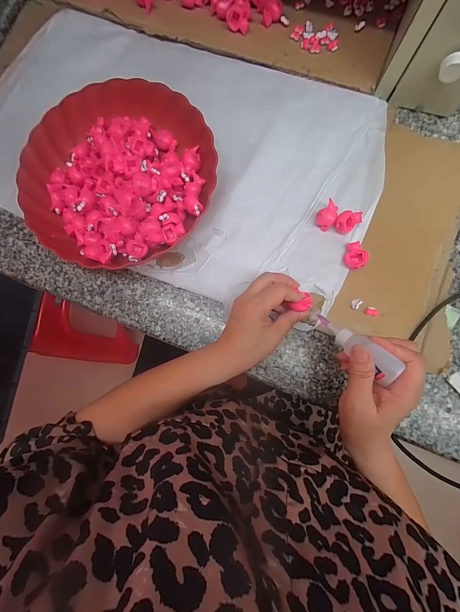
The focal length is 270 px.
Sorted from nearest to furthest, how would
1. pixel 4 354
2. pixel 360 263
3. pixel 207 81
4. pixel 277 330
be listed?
pixel 277 330, pixel 360 263, pixel 207 81, pixel 4 354

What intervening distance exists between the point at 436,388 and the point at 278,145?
371 mm

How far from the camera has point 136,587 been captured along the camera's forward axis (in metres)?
0.126

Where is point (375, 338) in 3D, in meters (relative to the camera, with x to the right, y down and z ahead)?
(0.138, 0.031, 0.258)

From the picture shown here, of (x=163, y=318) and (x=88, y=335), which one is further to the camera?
(x=88, y=335)

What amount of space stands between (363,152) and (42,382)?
0.799 metres

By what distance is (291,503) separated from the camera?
0.202 meters

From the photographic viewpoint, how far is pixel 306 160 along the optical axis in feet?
1.194

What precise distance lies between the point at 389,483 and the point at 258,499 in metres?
0.166

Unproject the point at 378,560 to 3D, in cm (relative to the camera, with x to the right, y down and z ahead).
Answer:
(10.3, 17.6, 18.7)

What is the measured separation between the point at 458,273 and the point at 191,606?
0.422 m

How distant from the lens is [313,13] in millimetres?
385

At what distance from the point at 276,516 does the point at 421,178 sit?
0.418 meters

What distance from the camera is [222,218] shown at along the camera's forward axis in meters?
0.354

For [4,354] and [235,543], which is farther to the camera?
[4,354]

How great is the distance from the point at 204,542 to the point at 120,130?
1.397 feet

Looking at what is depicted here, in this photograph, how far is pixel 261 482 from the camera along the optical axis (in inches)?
8.21

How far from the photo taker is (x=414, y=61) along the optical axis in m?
0.325

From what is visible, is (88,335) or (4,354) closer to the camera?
(4,354)

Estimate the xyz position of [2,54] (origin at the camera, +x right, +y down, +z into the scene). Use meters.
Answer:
(-0.356, -0.394, 0.422)

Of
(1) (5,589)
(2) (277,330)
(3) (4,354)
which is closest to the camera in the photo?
(1) (5,589)

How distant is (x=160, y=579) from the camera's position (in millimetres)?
129

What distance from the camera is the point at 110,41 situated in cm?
39.7
